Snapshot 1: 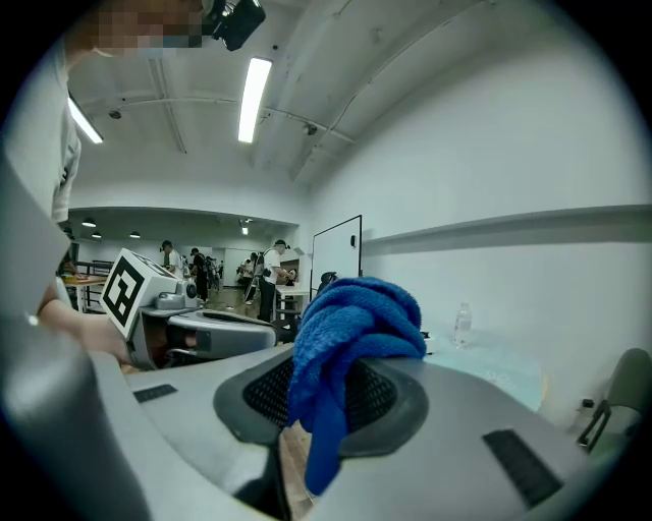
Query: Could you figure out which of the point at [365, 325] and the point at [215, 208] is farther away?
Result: the point at [215, 208]
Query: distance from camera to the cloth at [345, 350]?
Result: 0.08 m
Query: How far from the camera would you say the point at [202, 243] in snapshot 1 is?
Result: 4.27 m
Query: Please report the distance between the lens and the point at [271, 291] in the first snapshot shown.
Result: 2.52 m
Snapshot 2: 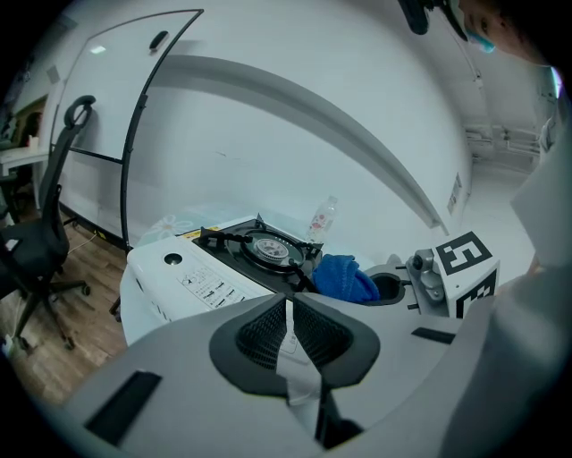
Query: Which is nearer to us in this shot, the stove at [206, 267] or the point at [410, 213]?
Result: the stove at [206, 267]
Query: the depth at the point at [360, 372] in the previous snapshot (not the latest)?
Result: 0.08 m
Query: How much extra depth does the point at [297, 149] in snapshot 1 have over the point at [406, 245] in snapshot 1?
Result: 1.00 m
